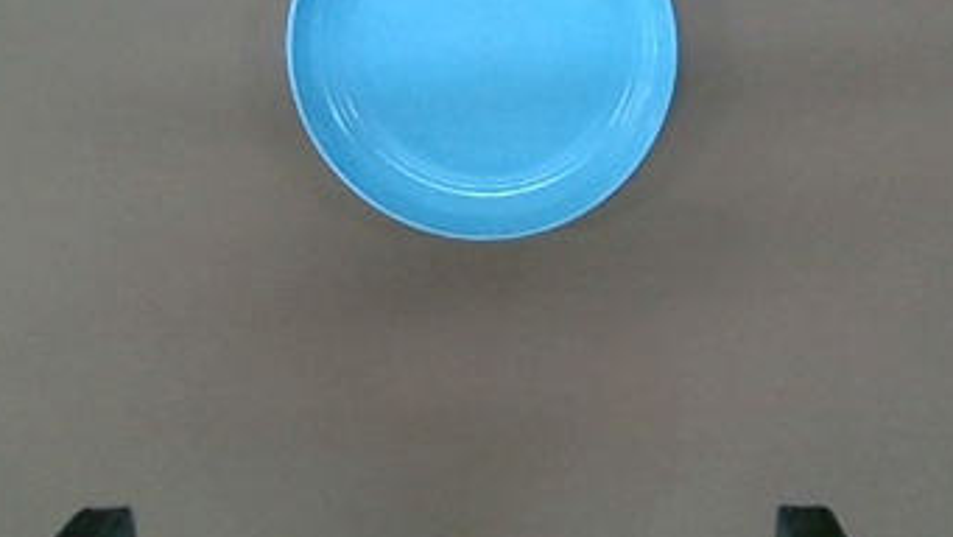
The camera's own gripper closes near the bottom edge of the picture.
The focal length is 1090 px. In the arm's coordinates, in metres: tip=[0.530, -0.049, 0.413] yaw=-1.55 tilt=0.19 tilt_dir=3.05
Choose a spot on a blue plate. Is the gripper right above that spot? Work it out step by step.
Blue plate: pixel (479, 9)
Spot straight below the gripper: (524, 21)
Offset right in the picture ≈ -0.024 m
Offset up in the picture ≈ 0.006 m
Picture right, in the arm's axes = (cos(yaw), sin(yaw)) = (cos(-1.55), sin(-1.55)) = (0.021, -1.000)
Picture up, in the arm's axes = (-sin(yaw), cos(yaw)) = (1.000, 0.021)
Move = offset right * picture right + offset up * picture up = -0.024 * (0.021, -1.000) + 0.006 * (1.000, 0.021) = (0.005, 0.024) m
New position = tip + move = (0.530, -0.049) + (0.005, 0.024) = (0.535, -0.025) m
Length of the move = sqrt(0.005^2 + 0.024^2) = 0.025 m
Lined up (within 0.02 m)? 0.025 >= 0.02, so no
